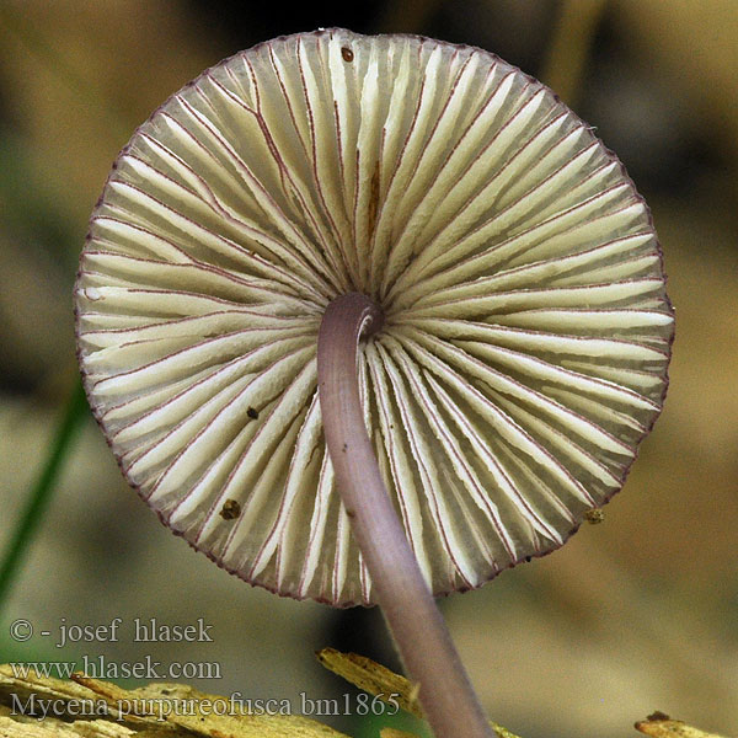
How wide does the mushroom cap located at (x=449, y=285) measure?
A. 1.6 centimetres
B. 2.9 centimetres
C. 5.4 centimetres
A
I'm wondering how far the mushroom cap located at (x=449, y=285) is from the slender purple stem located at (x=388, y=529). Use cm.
0.8 centimetres
